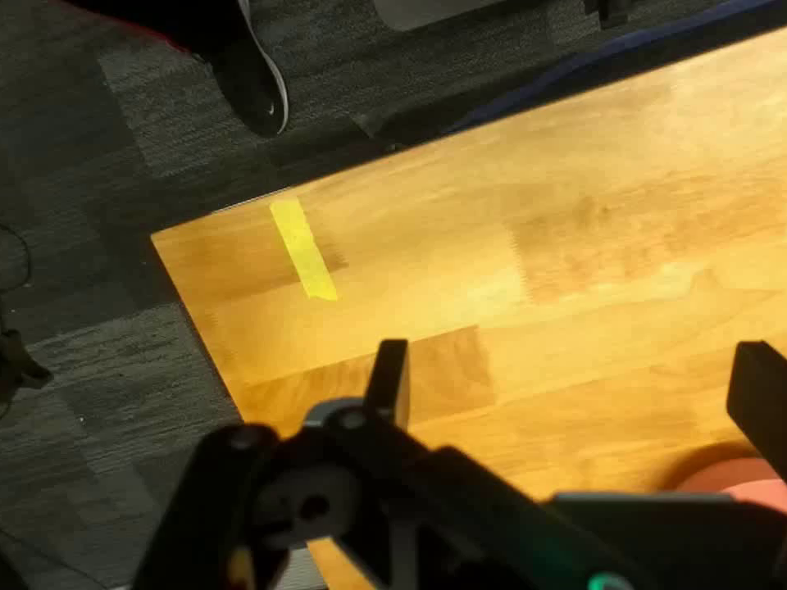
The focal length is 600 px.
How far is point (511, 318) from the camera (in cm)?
49.4
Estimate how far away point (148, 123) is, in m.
1.284
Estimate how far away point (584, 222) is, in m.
0.465
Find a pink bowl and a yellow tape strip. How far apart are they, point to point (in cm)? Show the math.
Pink bowl: pixel (766, 491), depth ≈ 50.3 cm
Yellow tape strip: pixel (303, 249), depth ≈ 48.5 cm
Difference across the image ≈ 43.1 cm
Depth difference = 50.3 - 48.5 = 1.8 cm
Straight-line distance = √(difference across the image² + depth difference²) = √(43.1² + 1.8²) = 43.1 cm
